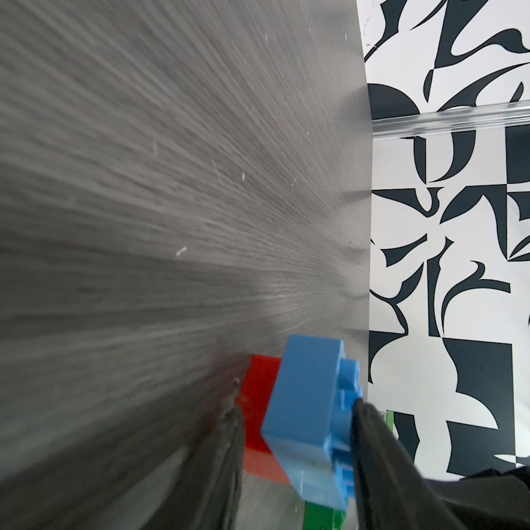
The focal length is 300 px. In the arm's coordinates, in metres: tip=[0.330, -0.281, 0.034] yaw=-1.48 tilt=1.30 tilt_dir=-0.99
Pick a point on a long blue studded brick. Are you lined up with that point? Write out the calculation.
Long blue studded brick: at (305, 431)
Going straight down, the gripper lands at: (260, 416)
Gap right in the picture ~ -0.013 m (measured in the arm's xy plane; from this camera angle, the point appears right of the landing spot)
Gap up in the picture ~ 0.006 m (measured in the arm's xy plane; from this camera angle, the point appears below the landing spot)
Picture right, in the arm's axes = (cos(yaw), sin(yaw)) = (cos(-1.48), sin(-1.48)) = (0.091, -0.996)
Picture up, in the arm's axes = (-sin(yaw), cos(yaw)) = (0.996, 0.091)
Move = gap right * picture right + gap up * picture up = -0.013 * (0.091, -0.996) + 0.006 * (0.996, 0.091) = (0.005, 0.013) m
New position = tip + move = (0.330, -0.281) + (0.005, 0.013) = (0.335, -0.268) m
Distance to move = sqrt(0.005**2 + 0.013**2) = 0.014 m
Lined up (within 0.02 m)? 0.014 < 0.02, so yes
